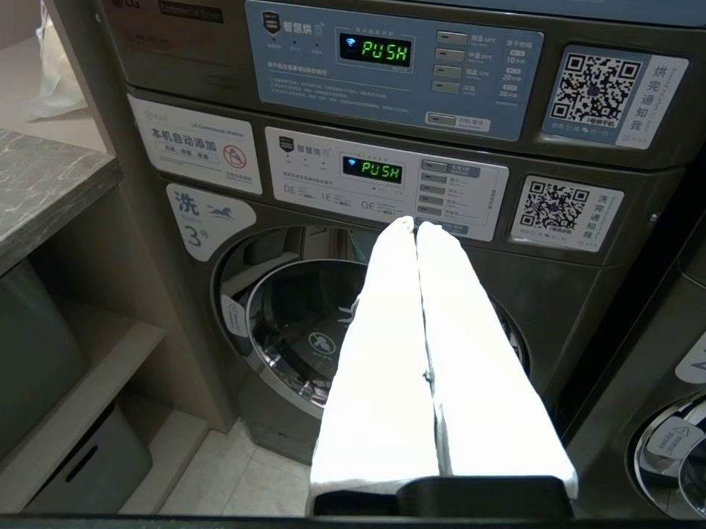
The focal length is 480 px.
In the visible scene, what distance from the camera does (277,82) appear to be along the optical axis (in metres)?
0.509

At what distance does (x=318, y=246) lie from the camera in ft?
2.221

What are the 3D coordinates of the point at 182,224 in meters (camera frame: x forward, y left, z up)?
(0.737, 0.257, 0.061)

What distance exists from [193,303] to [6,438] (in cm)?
36.8

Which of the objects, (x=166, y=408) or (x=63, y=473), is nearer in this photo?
(x=63, y=473)

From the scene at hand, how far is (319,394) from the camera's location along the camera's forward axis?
3.131 ft

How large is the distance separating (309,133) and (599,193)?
316mm

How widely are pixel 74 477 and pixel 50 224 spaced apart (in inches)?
23.36

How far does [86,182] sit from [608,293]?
707 mm

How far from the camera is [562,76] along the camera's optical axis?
1.386ft

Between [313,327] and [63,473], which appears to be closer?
[313,327]

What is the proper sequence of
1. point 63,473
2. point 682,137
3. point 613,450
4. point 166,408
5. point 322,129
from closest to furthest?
point 682,137 < point 322,129 < point 613,450 < point 63,473 < point 166,408

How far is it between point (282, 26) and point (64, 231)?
625 millimetres

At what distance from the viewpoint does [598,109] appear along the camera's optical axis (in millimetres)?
434

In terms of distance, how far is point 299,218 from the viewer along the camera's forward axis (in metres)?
0.640

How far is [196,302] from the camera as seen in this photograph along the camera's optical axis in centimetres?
91.3

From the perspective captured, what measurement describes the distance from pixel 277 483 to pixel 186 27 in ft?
3.544

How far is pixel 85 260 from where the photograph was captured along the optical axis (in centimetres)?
91.9

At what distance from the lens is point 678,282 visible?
55.6 cm

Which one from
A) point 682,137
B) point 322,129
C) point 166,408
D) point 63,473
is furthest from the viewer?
point 166,408

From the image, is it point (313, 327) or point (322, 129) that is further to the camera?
point (313, 327)

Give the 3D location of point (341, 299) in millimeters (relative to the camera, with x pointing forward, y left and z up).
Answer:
(762, 18, -55)

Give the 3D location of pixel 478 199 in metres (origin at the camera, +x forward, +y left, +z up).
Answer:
(0.535, -0.139, 0.073)
